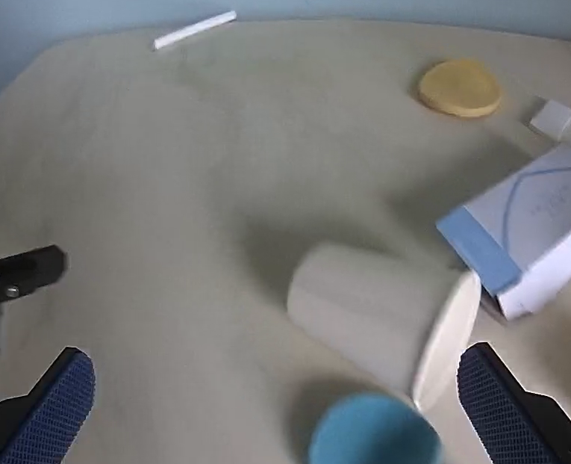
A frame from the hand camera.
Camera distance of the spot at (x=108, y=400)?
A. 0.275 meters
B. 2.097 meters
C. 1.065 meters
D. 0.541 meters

A. 0.275 meters

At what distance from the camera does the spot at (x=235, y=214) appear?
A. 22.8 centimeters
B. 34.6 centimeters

B. 34.6 centimeters

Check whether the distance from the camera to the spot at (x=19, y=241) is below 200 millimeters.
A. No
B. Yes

A. No

